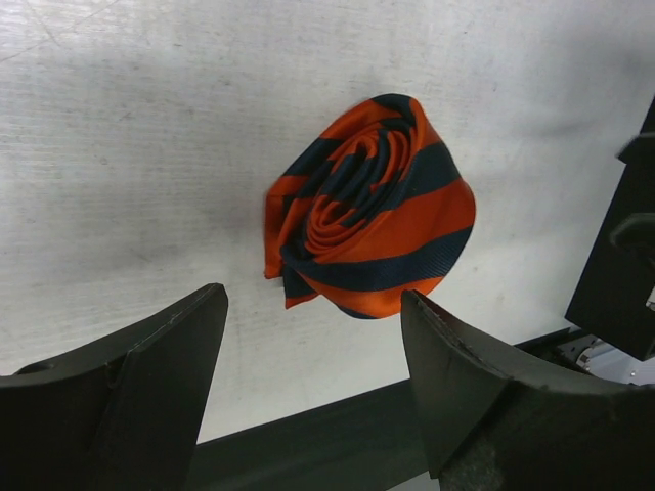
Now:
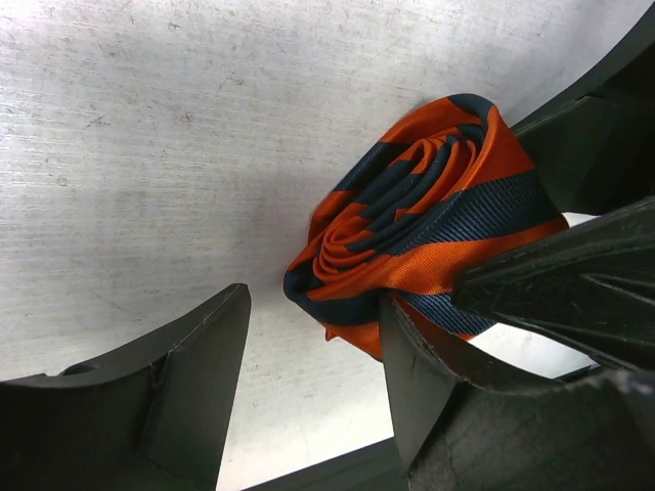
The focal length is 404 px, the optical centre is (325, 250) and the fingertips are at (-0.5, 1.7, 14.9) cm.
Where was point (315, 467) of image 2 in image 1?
[315, 411]
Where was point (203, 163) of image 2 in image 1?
[203, 144]
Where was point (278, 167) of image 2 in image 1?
[261, 146]
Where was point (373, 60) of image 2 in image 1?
[328, 61]
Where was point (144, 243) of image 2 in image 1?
[163, 207]
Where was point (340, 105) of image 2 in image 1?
[305, 97]
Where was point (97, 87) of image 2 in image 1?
[126, 92]
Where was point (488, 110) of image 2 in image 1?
[409, 104]
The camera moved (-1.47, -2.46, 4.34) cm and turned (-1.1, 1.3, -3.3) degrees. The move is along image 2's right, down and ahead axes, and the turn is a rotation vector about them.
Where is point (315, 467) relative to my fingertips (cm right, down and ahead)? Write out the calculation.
Match in image 1: (315, 411)
Lens distortion: small
Without the rotation = (315, 411) rotated by (1.1, -1.3, 3.3) degrees = (297, 401)
Shift in y = 401 - 467 = -66 px
Pixels from centre = 401 - 250 = 151 px
Depth = (focal length × move down - pixels from centre × move ahead) / shift = (404 × (-2.46) - 151 × 4.34) / (-66) = (-993.84 - 655.34) / (-66) = -1649.18 / (-66) = 25.0 cm
Right of the camera ≈ -0.6 cm
Down from the camera ≈ 13.6 cm
From the fingertips = (right, down, depth) - fingertips = (-0.6, 13.6, 25.0) - (-0.5, 1.7, 14.9) = (-0.1, 11.9, 10.1) cm
Between the fingers? no
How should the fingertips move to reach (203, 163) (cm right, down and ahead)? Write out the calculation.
Match in image 1: (203, 144)
Lens distortion: small
Without the rotation = (203, 144) rotated by (1.1, -1.3, 3.3) degrees = (199, 128)
Shift in y = 128 - 163 = -35 px
Pixels from centre = 128 - 250 = -122 px
Depth = (focal length × move down - pixels from centre × move ahead) / shift = (404 × (-2.46) - (-122) × 4.34) / (-35) = (-993.84 - (-529.48)) / (-35) = -464.36 / (-35) = 13.3 cm
Right of the camera = (x - centre x) × depth / focal length = (203 - 325) × 13.3 / 404 = -4.0 cm
Down from the camera = (y - centre y) × depth / focal length = (163 - 250) × 13.3 / 404 = -2.9 cm
From the fingertips = (right, down, depth) - fingertips = (-4.0, -2.9, 13.3) - (-0.5, 1.7, 14.9) = (-3.5, -4.6, -1.6) cm
Between the fingers? no
